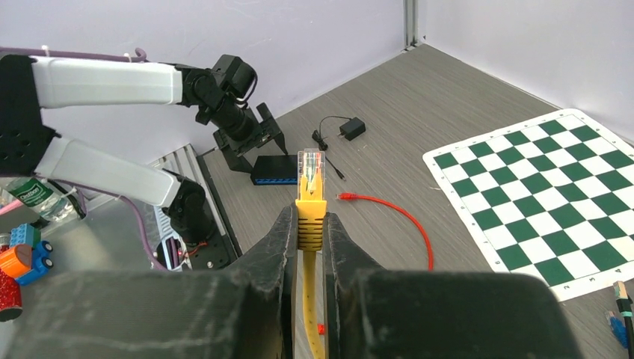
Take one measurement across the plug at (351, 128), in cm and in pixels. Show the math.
Real size ≈ 5.9 cm
Edges: (342, 135), (363, 121)
Size in the image = √((363 − 342)² + (135 − 121)²) = 25 px
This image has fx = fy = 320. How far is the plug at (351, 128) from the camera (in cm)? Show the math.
Depth = focal length × real size ÷ size in the image = 320 × 5.9 ÷ 25 = 75.5 cm
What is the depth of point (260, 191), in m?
0.703
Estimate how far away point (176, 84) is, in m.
0.472
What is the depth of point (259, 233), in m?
0.632
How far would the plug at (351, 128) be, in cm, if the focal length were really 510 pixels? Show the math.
Depth = focal length × real size ÷ size in the image = 510 × 5.9 ÷ 25 = 120.4 cm
